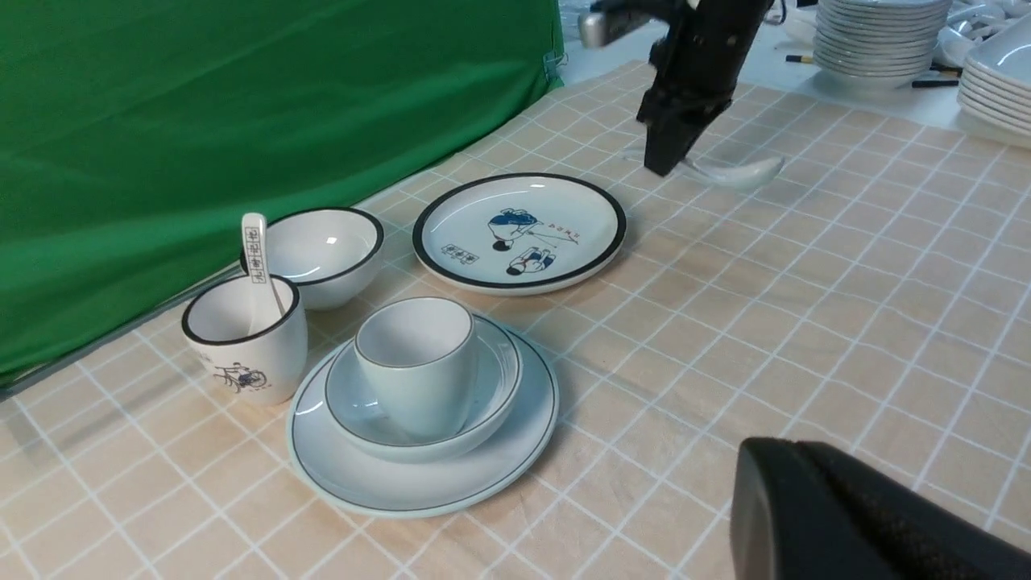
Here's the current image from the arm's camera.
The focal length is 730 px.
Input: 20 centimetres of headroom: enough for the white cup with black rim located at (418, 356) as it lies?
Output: Yes.
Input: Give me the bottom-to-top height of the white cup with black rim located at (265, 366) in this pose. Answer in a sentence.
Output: In this pose, the height of the white cup with black rim located at (265, 366) is 7.6 centimetres.
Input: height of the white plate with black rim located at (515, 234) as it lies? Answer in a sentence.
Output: As it sits, the white plate with black rim located at (515, 234) is 2.2 centimetres tall.
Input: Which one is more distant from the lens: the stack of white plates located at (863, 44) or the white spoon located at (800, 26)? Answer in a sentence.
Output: Comparing the stack of white plates located at (863, 44) with the white spoon located at (800, 26), the object at greater depth is the white spoon.
